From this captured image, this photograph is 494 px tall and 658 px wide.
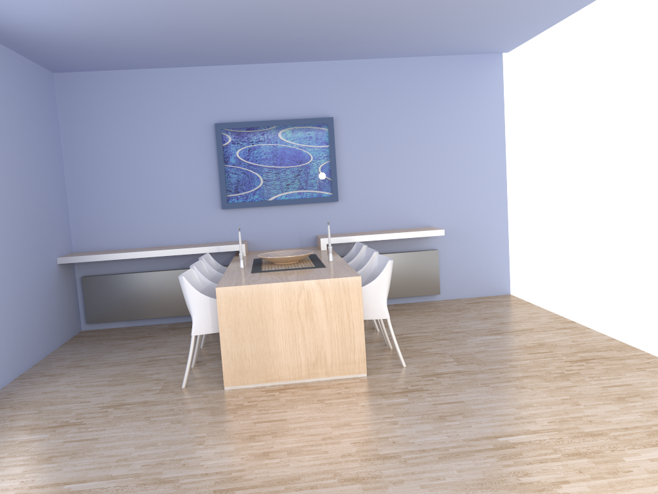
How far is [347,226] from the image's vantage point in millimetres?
6290

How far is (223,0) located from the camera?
400 centimetres

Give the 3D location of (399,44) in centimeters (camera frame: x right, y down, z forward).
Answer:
(69, -199, 560)

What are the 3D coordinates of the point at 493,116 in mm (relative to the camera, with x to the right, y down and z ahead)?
(1824, -1446, 6332)

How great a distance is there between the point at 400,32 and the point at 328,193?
5.95ft

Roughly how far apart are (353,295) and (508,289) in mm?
3191

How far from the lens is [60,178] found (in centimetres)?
583

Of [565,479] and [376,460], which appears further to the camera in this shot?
[376,460]

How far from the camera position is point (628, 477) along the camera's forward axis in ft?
8.16

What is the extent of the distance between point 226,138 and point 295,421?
3.55 meters

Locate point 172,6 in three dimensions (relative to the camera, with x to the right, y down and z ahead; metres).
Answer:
(-1.12, -1.71, 4.07)

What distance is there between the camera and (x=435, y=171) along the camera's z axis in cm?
633

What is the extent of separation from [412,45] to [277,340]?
337 centimetres

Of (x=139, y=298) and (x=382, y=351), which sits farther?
(x=139, y=298)

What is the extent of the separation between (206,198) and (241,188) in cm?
40

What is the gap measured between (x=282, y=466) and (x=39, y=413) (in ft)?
6.23

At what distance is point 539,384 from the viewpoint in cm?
366

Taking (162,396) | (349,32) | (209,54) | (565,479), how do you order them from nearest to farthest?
(565,479) → (162,396) → (349,32) → (209,54)

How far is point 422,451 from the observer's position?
286cm

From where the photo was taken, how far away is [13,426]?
353 centimetres

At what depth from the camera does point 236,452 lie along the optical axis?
2.98 metres

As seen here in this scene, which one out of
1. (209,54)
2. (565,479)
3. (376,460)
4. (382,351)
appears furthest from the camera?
(209,54)

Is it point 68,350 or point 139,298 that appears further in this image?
point 139,298
